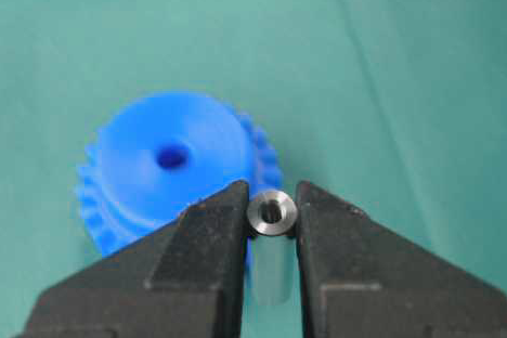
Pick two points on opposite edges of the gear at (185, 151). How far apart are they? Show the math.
Actual span ≈ 7.5 cm
Endpoints: (77, 195), (254, 125)
Span in the image = sqrt((254 - 77)^2 + (195 - 125)^2) = 190 px
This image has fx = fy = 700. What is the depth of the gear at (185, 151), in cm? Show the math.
Depth = focal length * actual span / span in the image = 700 * 7.5 / 190 = 27.6 cm
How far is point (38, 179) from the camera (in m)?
0.309
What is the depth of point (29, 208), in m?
0.301
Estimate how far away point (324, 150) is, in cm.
31.5
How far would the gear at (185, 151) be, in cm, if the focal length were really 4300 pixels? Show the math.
Depth = focal length * actual span / span in the image = 4300 * 7.5 / 190 = 169.7 cm
